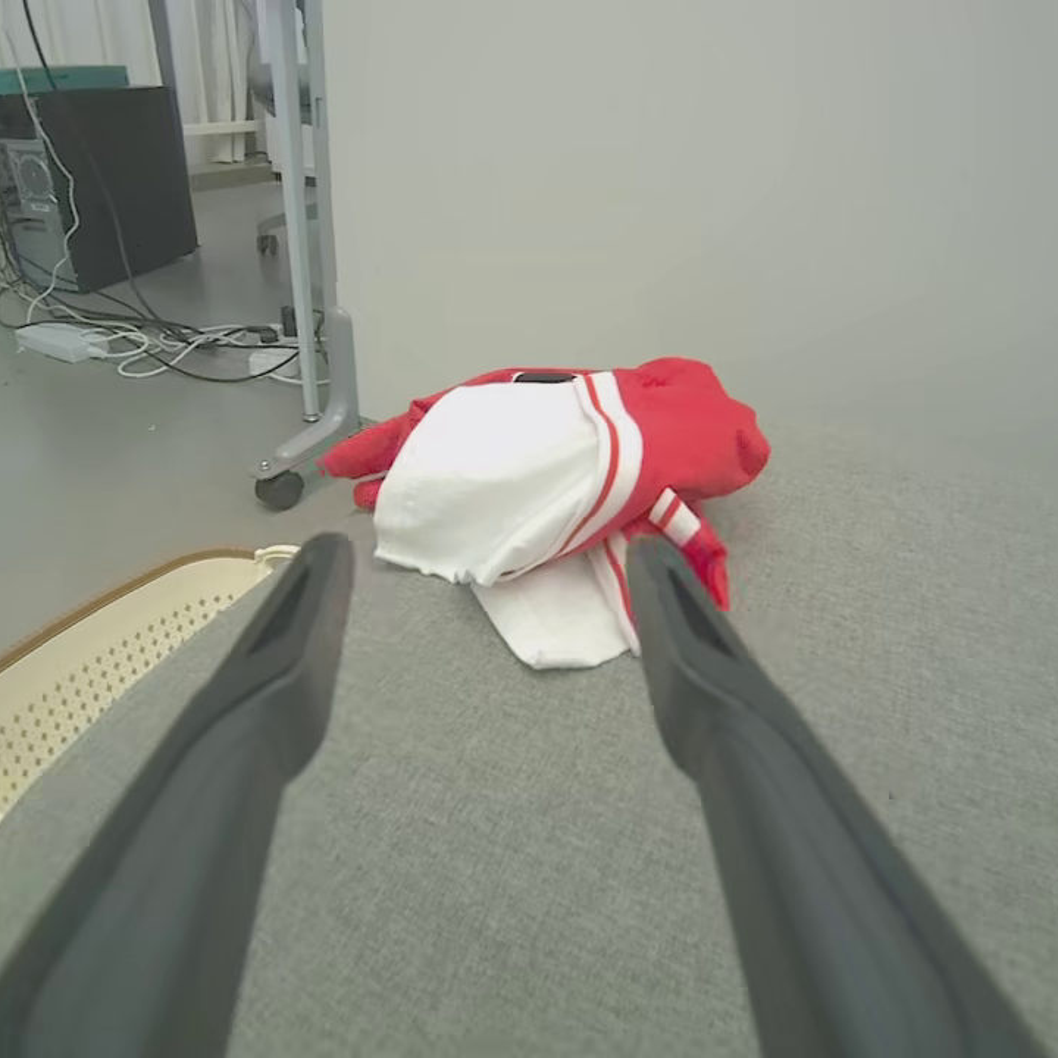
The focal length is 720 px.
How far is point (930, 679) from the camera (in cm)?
25.9
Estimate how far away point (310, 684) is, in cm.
8.2
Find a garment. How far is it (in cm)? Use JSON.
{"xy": [542, 468], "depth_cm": 28.4}
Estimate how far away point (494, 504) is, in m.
0.289
